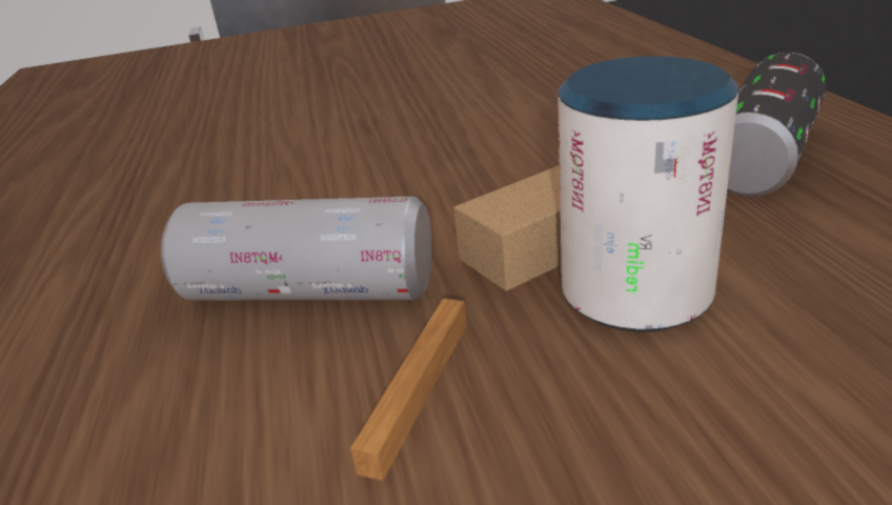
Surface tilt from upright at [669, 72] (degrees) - 90°
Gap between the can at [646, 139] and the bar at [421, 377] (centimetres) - 5.1 centimeters
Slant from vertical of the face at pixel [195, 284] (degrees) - 10°
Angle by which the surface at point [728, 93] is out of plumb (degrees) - 44°
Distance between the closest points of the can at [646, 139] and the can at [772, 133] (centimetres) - 8.2 centimeters
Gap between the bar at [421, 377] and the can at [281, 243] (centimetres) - 1.5 centimeters
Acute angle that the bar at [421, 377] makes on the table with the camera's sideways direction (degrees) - 70°
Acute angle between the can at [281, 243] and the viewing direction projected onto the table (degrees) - 79°
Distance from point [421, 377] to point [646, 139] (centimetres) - 13.2 centimeters
